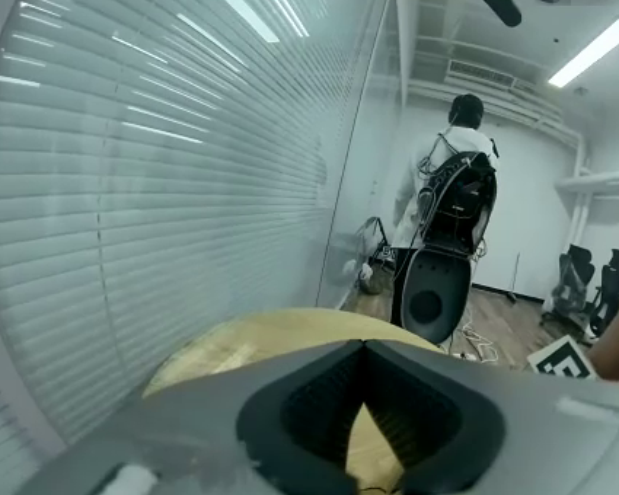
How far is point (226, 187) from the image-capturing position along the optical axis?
1.395 ft

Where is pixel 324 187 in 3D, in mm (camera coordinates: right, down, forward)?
(54, -244, 865)

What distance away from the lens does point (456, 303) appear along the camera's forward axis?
3.082 ft

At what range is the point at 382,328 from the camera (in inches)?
20.36

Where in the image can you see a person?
[465,112]

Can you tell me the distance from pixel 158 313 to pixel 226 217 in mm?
221

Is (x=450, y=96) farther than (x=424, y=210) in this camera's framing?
Yes

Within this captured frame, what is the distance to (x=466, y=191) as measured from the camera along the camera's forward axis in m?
0.781

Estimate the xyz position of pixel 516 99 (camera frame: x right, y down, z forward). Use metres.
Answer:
(2.803, -2.066, 1.797)

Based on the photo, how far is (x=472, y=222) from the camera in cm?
82.7

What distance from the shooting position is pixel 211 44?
0.858ft

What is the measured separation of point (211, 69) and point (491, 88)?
363.3 cm

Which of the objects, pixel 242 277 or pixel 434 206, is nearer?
pixel 242 277

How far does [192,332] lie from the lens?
17.55 inches

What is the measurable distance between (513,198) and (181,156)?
3886mm

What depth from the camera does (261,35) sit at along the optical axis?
0.325m

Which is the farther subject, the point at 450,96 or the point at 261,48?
the point at 450,96

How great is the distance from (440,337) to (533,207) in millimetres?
3222
